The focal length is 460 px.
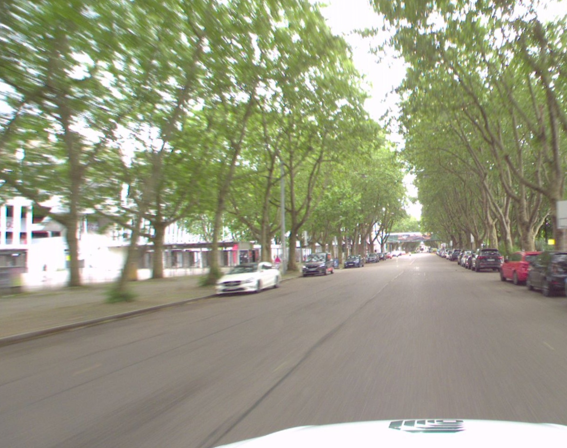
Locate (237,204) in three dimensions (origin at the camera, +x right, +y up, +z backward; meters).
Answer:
(-4.32, 2.10, -54.51)

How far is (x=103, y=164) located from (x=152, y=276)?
10.9 meters

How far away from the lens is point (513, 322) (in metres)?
8.25

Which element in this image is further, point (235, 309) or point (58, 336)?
point (235, 309)

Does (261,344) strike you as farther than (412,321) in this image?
No

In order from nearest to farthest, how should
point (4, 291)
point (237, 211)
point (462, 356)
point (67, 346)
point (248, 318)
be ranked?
point (462, 356) < point (67, 346) < point (248, 318) < point (4, 291) < point (237, 211)

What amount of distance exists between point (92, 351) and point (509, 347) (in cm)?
728

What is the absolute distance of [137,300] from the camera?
19861mm

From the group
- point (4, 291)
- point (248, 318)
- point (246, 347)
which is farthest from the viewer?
point (4, 291)

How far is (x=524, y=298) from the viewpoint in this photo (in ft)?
39.5

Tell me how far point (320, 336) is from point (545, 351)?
397 cm

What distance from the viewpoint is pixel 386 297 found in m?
14.9

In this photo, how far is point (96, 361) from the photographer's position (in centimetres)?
833

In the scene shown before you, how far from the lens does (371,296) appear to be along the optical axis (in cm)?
1556

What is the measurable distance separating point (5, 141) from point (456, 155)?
34.3 m

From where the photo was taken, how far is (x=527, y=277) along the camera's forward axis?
50.5 feet

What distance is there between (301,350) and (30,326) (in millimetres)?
9249

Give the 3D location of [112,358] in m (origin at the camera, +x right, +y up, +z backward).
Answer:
(-2.61, -2.20, -8.54)

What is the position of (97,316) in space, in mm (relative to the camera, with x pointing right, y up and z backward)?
(-5165, -2762, -15700)

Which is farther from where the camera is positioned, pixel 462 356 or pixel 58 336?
pixel 58 336

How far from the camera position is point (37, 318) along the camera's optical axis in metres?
15.7

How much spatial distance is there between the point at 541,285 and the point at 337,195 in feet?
125

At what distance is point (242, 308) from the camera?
1530 cm
